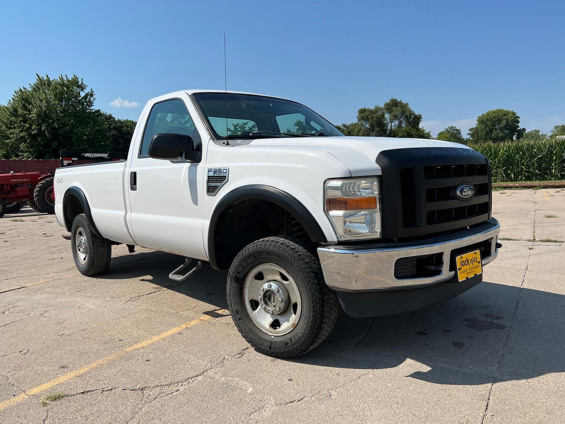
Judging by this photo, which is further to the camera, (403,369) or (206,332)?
(206,332)

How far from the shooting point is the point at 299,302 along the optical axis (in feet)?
9.55

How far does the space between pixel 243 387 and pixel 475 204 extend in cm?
215

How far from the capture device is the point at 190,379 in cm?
278

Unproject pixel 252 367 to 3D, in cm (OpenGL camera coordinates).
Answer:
(-21, -106, -293)

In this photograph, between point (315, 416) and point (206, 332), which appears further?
point (206, 332)

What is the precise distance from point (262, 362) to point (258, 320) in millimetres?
297

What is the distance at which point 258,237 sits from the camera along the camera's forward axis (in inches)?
154

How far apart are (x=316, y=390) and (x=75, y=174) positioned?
4.42 meters

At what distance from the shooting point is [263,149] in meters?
3.12

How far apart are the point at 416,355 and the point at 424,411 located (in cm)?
74

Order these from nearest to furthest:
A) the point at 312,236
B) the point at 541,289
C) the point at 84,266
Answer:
the point at 312,236 < the point at 541,289 < the point at 84,266

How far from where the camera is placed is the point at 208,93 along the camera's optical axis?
13.7 feet

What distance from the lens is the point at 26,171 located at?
2964cm

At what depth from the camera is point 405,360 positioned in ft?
9.73

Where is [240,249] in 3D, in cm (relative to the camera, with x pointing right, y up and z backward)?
(-37, -33, -381)

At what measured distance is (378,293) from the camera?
8.91ft

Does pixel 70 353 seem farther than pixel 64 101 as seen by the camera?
No

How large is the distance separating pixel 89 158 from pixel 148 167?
378 cm

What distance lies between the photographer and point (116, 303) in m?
4.41

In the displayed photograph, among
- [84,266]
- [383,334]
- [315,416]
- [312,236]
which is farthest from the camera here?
[84,266]

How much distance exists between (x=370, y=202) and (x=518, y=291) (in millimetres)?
2720

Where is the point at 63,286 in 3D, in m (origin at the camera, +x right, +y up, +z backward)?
(-2.62, -0.89, -5.14)
